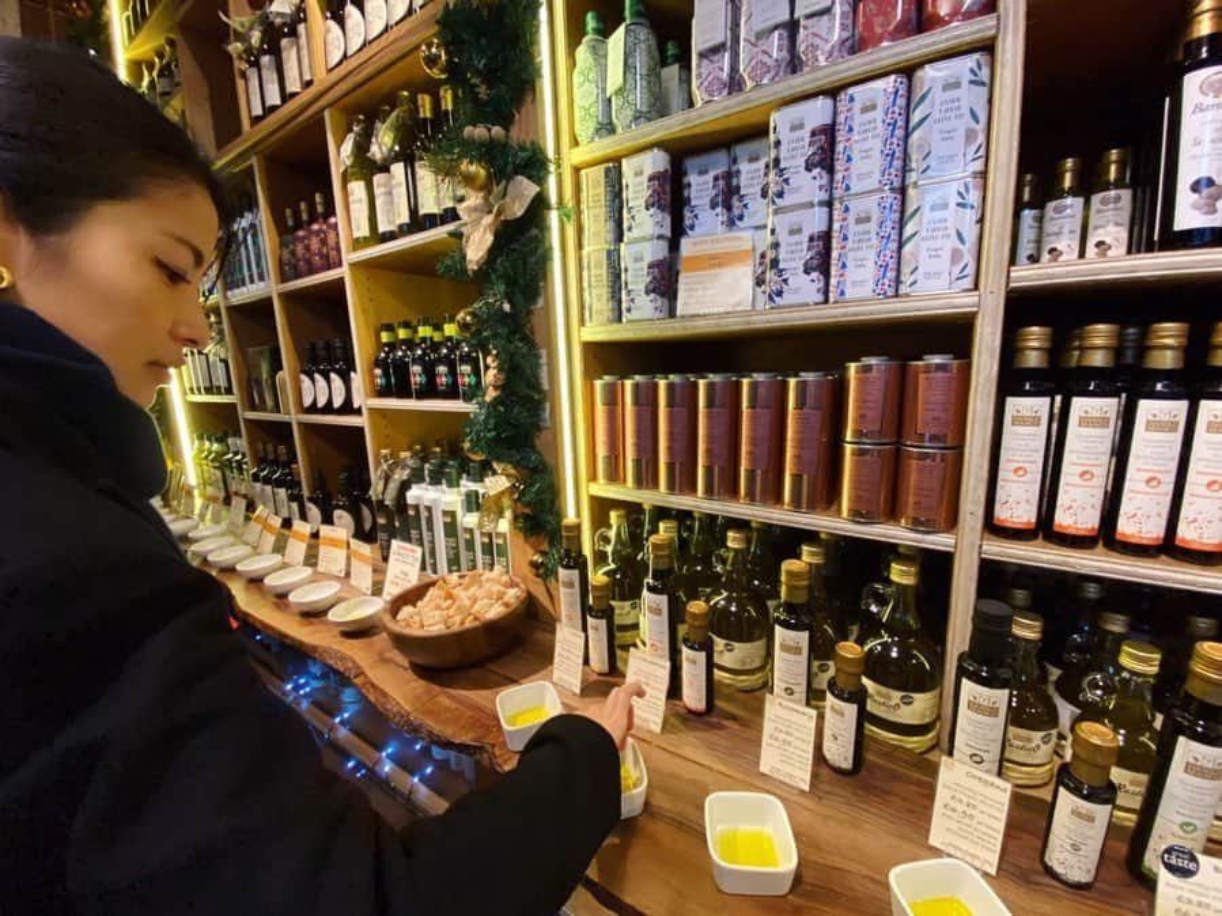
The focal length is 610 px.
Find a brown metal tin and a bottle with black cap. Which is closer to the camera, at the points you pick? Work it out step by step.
Brown metal tin: at (810, 441), depth ≈ 86.3 cm
Bottle with black cap: at (983, 689), depth ≈ 71.4 cm
Depths: 71.4 < 86.3
Closer: bottle with black cap
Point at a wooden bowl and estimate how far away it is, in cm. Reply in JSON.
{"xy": [451, 639], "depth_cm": 99.4}
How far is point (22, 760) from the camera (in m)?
0.40
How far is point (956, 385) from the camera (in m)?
0.75
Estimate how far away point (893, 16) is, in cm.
73.5
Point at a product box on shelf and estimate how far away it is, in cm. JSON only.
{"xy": [949, 118], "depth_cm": 70.3}
